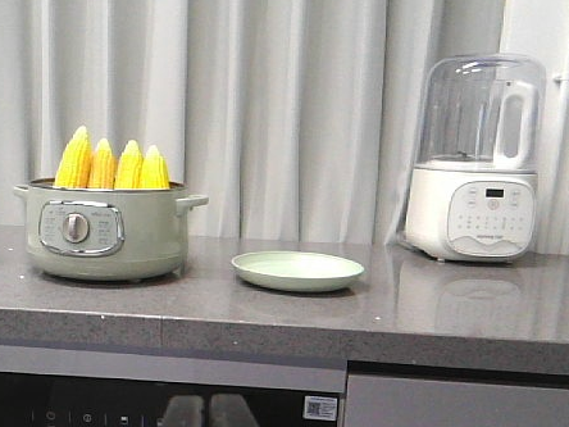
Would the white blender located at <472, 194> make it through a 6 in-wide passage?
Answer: no
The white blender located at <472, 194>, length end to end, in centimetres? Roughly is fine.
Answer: approximately 36 cm
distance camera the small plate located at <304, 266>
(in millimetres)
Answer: approximately 1023 mm
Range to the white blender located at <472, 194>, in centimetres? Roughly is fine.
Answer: approximately 111 cm
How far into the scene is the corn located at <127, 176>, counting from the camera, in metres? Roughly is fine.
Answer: approximately 1.02 m
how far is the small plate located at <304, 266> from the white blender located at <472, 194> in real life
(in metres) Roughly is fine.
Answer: approximately 0.34 m
